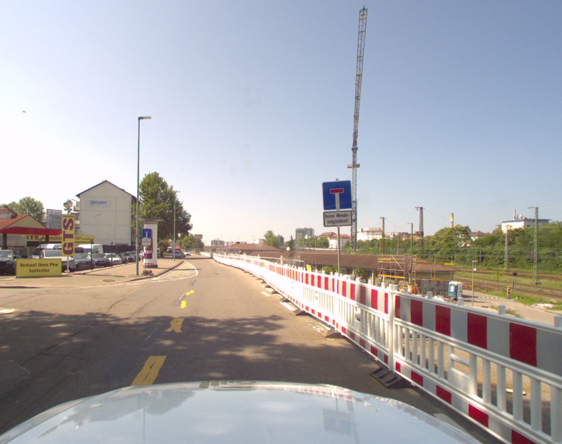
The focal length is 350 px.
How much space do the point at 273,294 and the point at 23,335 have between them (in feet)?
25.6

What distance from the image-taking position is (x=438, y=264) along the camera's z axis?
47.5 metres

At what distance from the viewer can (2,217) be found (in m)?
51.0

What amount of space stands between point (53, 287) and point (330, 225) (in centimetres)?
1456

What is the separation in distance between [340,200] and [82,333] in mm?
5854

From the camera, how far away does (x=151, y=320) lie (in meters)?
7.22

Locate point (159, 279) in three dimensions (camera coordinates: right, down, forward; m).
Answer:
(-7.00, 3.23, 18.90)

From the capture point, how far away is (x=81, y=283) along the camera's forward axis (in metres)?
16.9

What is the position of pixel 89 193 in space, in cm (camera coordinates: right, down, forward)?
(-3786, -569, 6386)

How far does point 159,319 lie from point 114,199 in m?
65.8

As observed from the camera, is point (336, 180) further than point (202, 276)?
No

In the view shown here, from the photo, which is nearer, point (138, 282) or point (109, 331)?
point (109, 331)

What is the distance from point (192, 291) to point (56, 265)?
37.2 feet

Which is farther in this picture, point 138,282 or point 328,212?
point 138,282

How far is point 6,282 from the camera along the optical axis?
1594 cm

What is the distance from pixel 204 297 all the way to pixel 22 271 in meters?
13.8

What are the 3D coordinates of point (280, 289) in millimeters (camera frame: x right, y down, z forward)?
(-98, 2203, 11485)

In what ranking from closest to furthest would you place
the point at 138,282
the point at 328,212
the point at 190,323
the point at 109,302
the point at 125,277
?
the point at 190,323 < the point at 328,212 < the point at 109,302 < the point at 138,282 < the point at 125,277

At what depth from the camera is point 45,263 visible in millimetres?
18339

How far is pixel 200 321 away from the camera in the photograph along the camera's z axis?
718 cm

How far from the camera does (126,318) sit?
7412 mm

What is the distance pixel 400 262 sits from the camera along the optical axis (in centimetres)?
5433

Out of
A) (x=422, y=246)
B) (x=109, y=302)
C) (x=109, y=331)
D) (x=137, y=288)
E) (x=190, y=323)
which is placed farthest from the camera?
(x=422, y=246)
